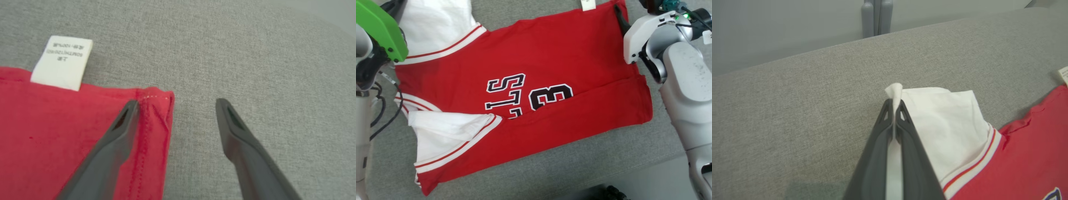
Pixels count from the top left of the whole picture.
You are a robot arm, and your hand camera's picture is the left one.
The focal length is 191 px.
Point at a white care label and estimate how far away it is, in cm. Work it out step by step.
Pixel: (63, 61)
Edges: (42, 54), (85, 67)
Apparent size = sqrt((85 - 42)^2 + (67 - 54)^2) = 45 px
Physical size: about 2.6 cm
Distance = focal length * physical size / apparent size = 191 * 2.6 / 45 = 11.0 cm
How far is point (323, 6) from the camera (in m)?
0.494
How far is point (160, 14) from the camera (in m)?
0.164
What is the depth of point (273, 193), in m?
0.060
